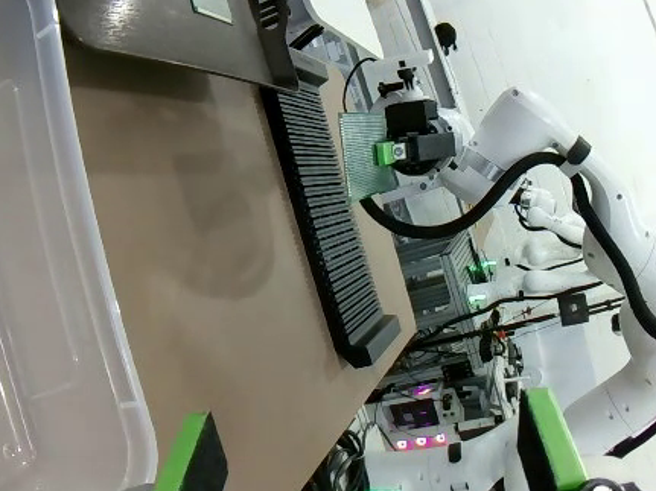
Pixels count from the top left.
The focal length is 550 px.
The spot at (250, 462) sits 20.7 inches from the camera.
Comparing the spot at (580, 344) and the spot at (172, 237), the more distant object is the spot at (580, 344).
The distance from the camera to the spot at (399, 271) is 44.8 inches.
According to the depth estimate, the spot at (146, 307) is 18.0 inches from the camera.
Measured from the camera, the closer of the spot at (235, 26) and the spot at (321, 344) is the spot at (235, 26).
